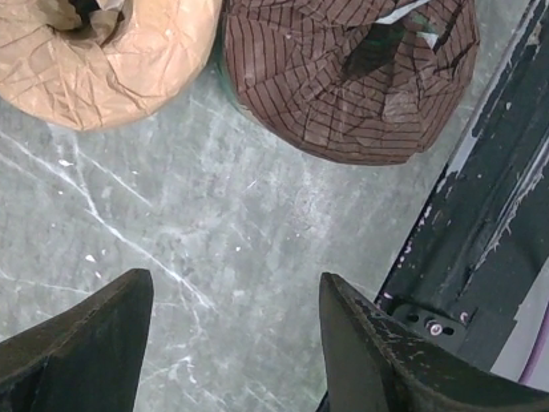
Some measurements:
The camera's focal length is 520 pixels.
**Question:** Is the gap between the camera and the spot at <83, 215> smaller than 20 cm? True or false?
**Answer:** False

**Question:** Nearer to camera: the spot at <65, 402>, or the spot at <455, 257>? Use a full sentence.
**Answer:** Comparing the spot at <65, 402> and the spot at <455, 257>, the smaller distance from the camera belongs to the spot at <65, 402>.

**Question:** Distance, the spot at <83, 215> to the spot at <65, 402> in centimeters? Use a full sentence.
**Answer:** The vector from the spot at <83, 215> to the spot at <65, 402> has a length of 27.5 cm.

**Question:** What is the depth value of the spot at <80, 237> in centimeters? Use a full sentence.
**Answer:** Relative to the camera, the spot at <80, 237> sits at a depth of 34.7 cm.

